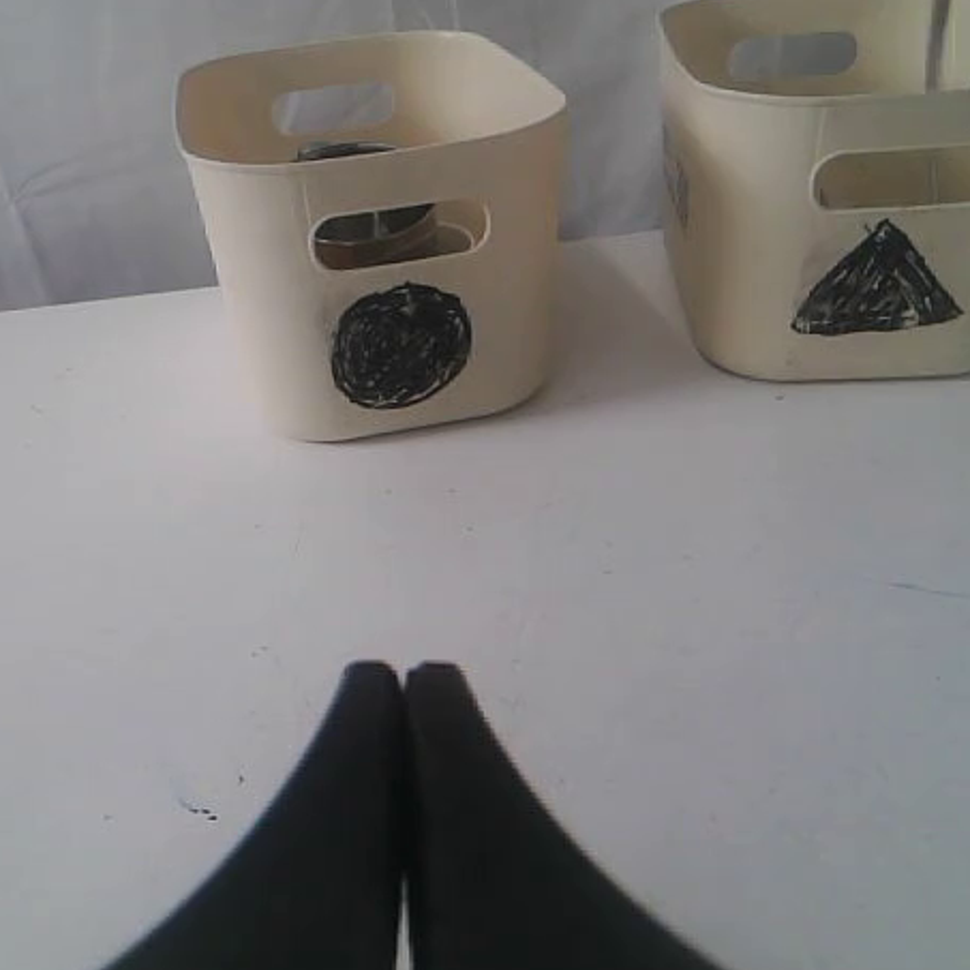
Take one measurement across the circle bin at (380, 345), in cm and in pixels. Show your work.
Real size: about 15.8 cm
Opposite edges: (215, 258), (558, 209)
Size in the image = sqrt((558 - 215)^2 + (258 - 209)^2) = 346 px
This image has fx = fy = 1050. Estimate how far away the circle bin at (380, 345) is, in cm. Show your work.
Distance from the camera = focal length * real size / size in the image = 1050 * 15.8 / 346 = 47.9 cm
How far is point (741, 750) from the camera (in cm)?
33.8
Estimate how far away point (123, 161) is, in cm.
73.8
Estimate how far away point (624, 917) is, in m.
0.071
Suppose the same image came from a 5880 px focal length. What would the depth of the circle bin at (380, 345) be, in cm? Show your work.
Distance from the camera = focal length * real size / size in the image = 5880 * 15.8 / 346 = 268.5 cm
